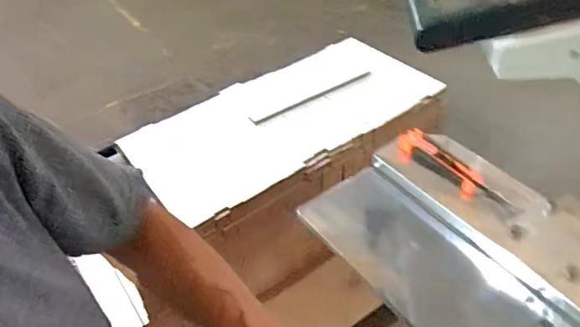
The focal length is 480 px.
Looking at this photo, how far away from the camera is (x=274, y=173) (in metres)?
1.50

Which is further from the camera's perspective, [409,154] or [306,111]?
[306,111]

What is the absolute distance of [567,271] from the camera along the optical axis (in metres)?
0.52

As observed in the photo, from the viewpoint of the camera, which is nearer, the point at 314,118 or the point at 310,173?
the point at 310,173

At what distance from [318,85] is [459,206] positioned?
37.73 inches

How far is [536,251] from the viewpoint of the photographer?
0.54 m

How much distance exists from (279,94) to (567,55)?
1152mm

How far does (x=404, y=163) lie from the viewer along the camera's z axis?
0.65 m

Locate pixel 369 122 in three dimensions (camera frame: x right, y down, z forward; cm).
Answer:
(22.8, -11.7, 138.0)

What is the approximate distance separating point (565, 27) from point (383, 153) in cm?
32.4

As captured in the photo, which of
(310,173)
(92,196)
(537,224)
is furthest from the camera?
(310,173)

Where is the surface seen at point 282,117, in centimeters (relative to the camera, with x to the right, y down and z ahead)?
(-2.4, -13.5, 141.6)

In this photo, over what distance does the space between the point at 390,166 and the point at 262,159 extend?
881 mm

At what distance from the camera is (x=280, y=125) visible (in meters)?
1.45

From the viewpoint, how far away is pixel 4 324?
0.24 m

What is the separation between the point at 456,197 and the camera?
605mm

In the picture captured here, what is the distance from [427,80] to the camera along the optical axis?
4.796 feet

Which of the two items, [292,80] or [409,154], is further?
[292,80]

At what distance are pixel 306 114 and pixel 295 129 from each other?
0.06m

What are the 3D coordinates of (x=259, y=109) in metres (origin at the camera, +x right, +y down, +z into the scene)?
(-0.096, -0.169, 1.497)

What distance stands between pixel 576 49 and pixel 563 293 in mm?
271

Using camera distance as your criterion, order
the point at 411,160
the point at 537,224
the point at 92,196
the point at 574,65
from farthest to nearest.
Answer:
1. the point at 411,160
2. the point at 537,224
3. the point at 574,65
4. the point at 92,196

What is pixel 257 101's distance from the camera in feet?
4.98
